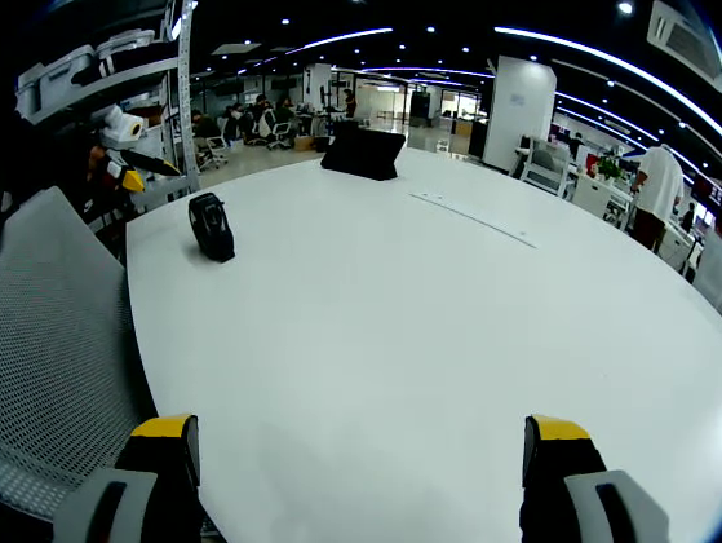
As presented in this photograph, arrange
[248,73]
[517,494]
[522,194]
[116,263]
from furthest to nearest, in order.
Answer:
[248,73]
[522,194]
[116,263]
[517,494]

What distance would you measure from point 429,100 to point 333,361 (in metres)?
6.656

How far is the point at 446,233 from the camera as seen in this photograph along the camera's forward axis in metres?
0.463

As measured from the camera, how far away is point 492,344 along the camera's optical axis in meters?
0.257

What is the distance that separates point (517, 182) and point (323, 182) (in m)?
0.746

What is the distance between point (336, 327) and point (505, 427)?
7.41 inches

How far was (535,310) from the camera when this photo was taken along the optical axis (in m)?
0.304

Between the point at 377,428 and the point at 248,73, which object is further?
the point at 248,73

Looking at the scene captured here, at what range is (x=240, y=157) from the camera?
4299mm

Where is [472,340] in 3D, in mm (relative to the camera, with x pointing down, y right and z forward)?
(70, 116, 262)

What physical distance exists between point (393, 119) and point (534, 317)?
20.478 ft

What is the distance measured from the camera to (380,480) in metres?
0.149

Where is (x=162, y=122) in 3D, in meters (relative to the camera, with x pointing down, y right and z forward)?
(-0.764, -0.961, 0.934)

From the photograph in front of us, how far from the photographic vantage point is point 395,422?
18.9cm

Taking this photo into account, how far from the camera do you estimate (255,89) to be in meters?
5.041

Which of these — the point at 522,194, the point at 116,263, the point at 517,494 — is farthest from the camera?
the point at 522,194

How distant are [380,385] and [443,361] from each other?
0.067 meters

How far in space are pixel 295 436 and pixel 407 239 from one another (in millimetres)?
335

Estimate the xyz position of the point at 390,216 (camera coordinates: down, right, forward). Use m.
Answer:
(-0.103, 0.055, 0.502)

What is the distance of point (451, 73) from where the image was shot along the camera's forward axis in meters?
4.850

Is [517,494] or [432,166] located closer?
[517,494]

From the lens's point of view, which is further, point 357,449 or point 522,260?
point 522,260

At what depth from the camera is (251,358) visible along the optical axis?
0.756 ft
